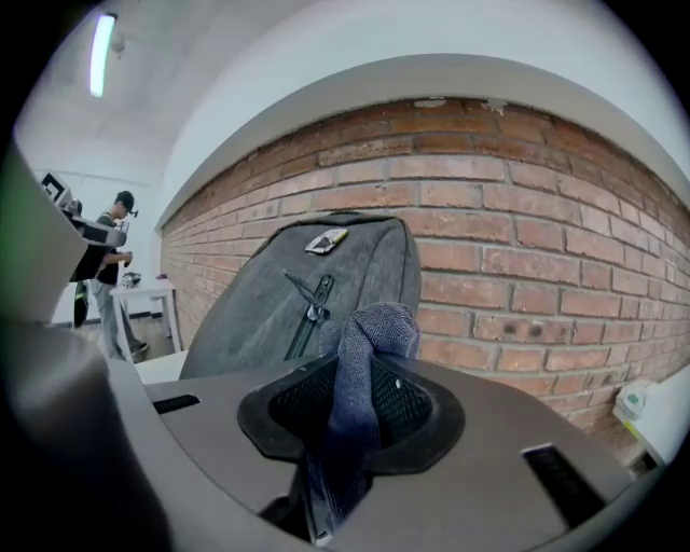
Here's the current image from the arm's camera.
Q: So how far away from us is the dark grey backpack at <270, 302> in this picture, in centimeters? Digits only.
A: 15.9
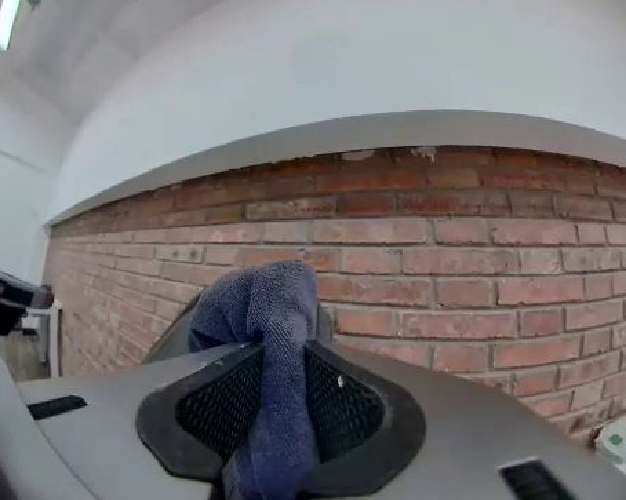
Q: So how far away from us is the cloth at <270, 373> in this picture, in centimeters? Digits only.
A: 9.4
